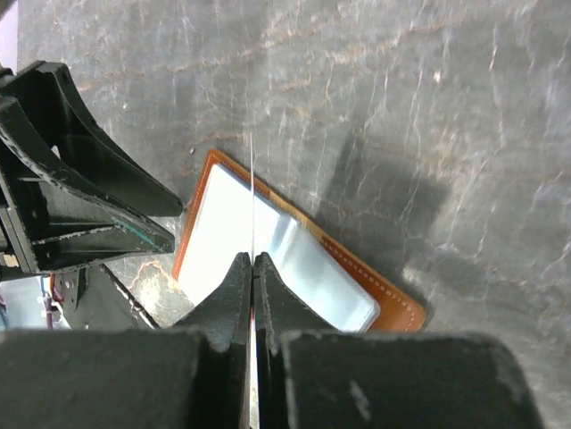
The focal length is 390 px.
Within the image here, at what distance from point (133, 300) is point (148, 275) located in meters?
0.043

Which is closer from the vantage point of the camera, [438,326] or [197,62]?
[438,326]

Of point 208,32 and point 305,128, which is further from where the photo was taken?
point 208,32

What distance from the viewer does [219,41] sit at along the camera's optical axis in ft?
0.790

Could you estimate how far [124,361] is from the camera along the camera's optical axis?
0.104ft

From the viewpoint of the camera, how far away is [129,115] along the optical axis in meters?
0.324

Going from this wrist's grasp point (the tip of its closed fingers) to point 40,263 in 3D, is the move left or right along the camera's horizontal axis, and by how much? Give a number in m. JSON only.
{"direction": "left", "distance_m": 0.129}

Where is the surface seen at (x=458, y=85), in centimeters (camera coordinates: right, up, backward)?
(6.6, 4.9, -15.2)

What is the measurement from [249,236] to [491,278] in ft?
0.390

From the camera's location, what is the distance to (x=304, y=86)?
0.653 ft

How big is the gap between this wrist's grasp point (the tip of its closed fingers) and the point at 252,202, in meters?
0.069

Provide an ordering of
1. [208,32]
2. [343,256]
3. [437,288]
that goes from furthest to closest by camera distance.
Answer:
[208,32], [343,256], [437,288]

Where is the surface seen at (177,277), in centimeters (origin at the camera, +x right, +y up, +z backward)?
(-8.1, -4.7, -28.5)

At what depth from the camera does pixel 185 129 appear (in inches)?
10.70

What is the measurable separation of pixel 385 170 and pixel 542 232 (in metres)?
0.062

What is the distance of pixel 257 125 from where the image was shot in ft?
0.734

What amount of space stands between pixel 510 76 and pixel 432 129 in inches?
1.22

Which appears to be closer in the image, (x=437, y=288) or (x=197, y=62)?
(x=437, y=288)

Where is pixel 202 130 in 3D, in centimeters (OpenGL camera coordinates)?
(-5.6, 5.7, -25.7)

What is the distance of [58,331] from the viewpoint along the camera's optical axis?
3.3 centimetres

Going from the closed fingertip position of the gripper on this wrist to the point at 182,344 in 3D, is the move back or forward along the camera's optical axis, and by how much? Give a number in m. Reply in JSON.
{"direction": "back", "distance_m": 0.116}

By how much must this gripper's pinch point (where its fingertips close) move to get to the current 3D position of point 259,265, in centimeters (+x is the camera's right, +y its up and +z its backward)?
(0.4, 0.1, 2.3)

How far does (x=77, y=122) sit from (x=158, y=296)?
0.152 metres

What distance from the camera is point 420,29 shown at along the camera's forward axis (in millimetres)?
159

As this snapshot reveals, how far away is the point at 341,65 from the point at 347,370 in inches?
6.86

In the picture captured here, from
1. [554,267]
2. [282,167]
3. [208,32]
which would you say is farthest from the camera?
[208,32]

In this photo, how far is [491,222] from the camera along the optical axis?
147 millimetres
